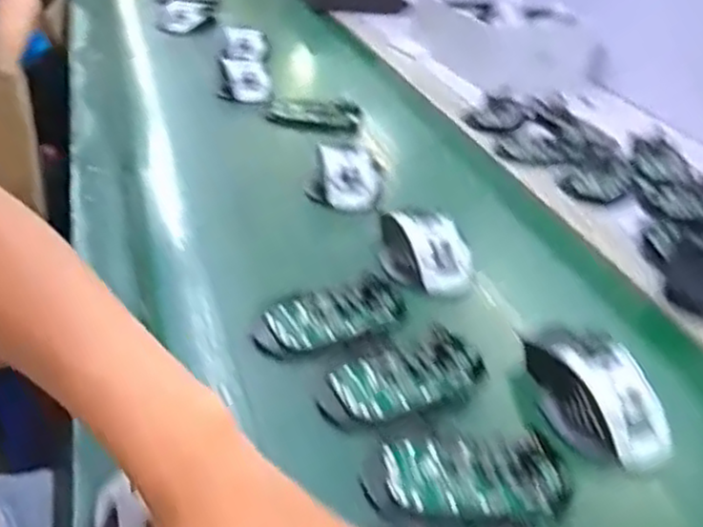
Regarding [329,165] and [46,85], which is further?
[46,85]

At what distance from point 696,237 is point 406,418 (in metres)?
0.348

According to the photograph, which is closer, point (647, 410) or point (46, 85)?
point (647, 410)

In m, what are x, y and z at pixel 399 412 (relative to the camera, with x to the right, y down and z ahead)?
(0.029, 0.093, 0.464)

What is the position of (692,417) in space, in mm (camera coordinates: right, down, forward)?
(391, 176, 862)

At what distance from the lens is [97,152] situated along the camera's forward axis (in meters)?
0.734

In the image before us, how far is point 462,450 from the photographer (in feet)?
1.438

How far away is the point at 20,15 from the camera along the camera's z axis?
1126mm

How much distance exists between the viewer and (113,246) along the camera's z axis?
627 mm

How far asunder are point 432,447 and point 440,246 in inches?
8.13

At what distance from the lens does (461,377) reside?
0.498m

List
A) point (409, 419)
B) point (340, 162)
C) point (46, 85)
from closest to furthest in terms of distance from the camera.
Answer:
point (409, 419) → point (340, 162) → point (46, 85)

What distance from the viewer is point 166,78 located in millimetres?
1331

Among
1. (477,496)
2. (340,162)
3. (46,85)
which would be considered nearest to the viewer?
(477,496)

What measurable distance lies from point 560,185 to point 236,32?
0.519m

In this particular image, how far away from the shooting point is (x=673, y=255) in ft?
2.093

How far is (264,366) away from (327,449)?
8.5 centimetres

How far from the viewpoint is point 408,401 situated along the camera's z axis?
1.548 feet

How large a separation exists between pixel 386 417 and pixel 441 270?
170mm

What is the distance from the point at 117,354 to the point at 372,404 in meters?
0.184

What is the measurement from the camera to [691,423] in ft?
2.829

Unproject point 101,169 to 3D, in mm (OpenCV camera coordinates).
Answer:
(-251, -95, 715)

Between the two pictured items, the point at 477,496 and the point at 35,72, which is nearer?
the point at 477,496
